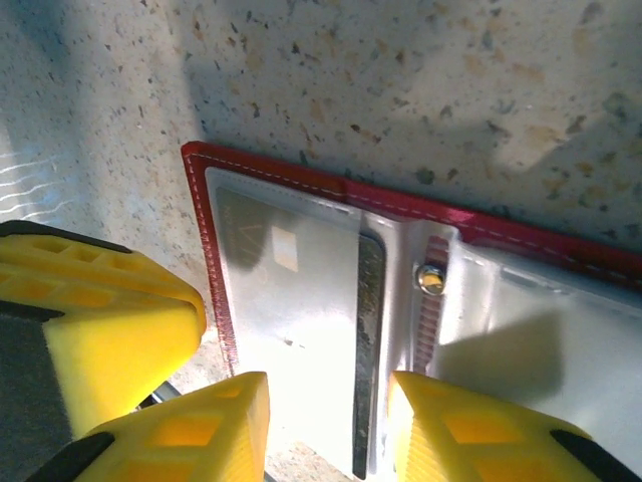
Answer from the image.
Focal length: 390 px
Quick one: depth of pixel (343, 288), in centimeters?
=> It's roughly 9.3 centimeters from the lens.
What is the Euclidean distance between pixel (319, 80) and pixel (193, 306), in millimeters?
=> 73 millimeters or so.
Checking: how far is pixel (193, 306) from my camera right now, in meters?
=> That's 0.115 meters.
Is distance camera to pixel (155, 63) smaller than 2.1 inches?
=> No.
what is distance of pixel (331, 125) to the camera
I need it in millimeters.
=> It's roughly 83 millimeters from the lens.
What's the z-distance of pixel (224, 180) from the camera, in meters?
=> 0.106 meters.
